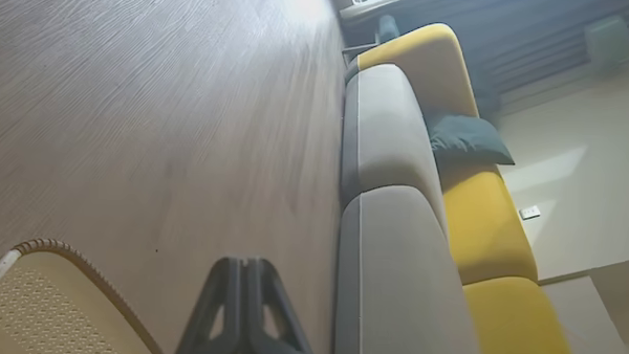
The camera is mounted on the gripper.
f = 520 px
Tell me how far into the scene the dark pillow at [465, 140] sits, measured from the camera. Round it. Don't use digits.
=> Nine feet
Could you estimate how far the surface at [585, 139] is from the camera? Round it. Don't use digits.
=> Ten feet
what's the real distance the surface at [585, 139] to the dark pillow at [465, 140]
Round it. Don't use digits.
=> Three feet
How far is the surface at [251, 236] from where the picture was taken? Round it. Don't use digits.
=> Four feet
Range to the surface at [180, 297]? Round it. Don't use digits.
=> Three feet
